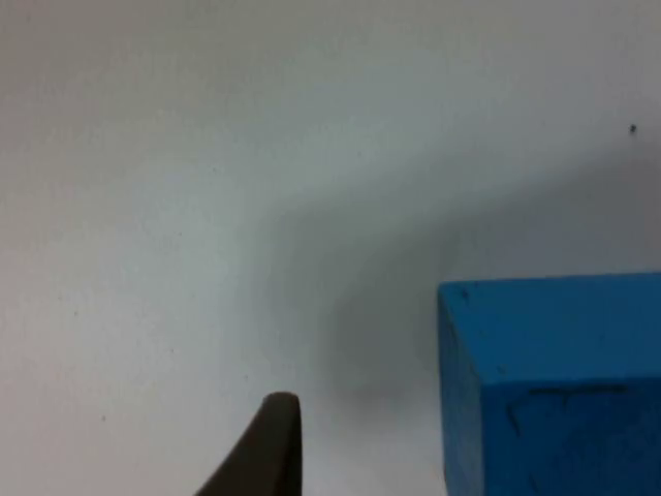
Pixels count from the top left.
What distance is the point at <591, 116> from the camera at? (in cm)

12.9 cm

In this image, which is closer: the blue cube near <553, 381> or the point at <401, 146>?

The blue cube near <553, 381>

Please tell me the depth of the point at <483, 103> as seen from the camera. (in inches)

5.1 in

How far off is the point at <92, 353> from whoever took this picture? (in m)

0.142 m

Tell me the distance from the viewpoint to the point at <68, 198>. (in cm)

13.5 cm

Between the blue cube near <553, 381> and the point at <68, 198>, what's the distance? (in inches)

4.0 in

